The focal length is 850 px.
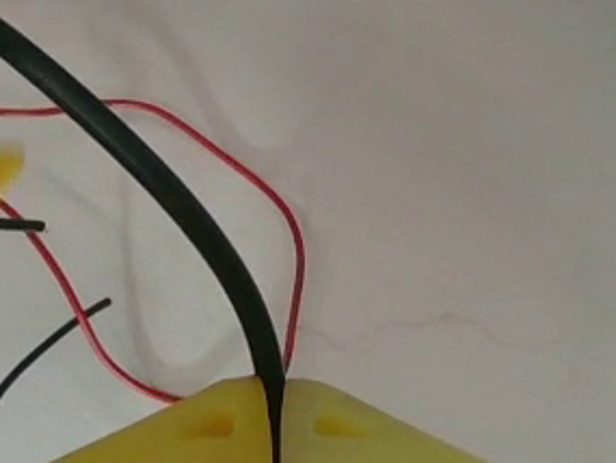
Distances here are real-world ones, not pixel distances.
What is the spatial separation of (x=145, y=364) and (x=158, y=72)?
0.122 m

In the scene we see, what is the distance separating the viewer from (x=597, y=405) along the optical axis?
33.7cm

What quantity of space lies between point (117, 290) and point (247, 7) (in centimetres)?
13.4

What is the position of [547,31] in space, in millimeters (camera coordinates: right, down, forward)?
(104, -87, 365)

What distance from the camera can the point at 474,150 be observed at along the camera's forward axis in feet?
1.165

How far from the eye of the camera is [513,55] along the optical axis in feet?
1.190

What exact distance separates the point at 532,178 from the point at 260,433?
11.46 inches

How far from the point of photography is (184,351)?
34.0 cm

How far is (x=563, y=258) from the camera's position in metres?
0.347

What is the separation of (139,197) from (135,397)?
7.9cm

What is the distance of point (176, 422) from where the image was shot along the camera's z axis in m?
0.083

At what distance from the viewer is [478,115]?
35.8 centimetres

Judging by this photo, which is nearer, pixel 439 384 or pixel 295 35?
pixel 439 384

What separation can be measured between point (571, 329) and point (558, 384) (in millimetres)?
21

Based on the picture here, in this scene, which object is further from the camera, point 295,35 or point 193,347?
point 295,35

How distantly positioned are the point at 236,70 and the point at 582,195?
0.500 ft

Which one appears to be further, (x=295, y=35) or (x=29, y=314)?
(x=295, y=35)

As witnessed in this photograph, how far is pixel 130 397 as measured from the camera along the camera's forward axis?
1.104 ft

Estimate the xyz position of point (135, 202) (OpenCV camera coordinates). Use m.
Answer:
(-0.072, -0.012, 0.350)

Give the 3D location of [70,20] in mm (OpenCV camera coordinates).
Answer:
(-106, -94, 365)

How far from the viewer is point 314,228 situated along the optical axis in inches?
13.73
